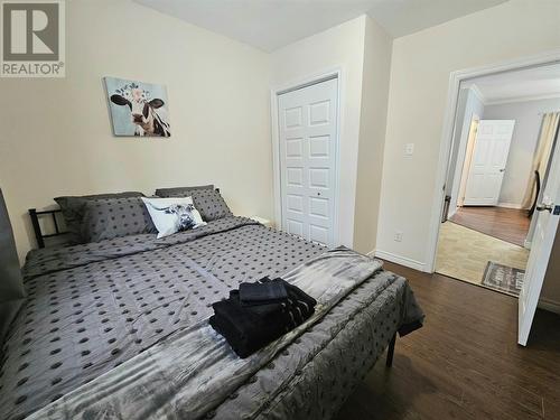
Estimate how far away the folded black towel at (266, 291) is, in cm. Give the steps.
Edges: (238, 291), (286, 288)
Real size ≈ 18.4 cm
Apparent size = √((286 - 238)² + (291 - 288)²) = 48 px
Focal length ≈ 240 px
Distance from the camera = focal length · real size / apparent size = 240 · 18.4 / 48 = 92.0 cm
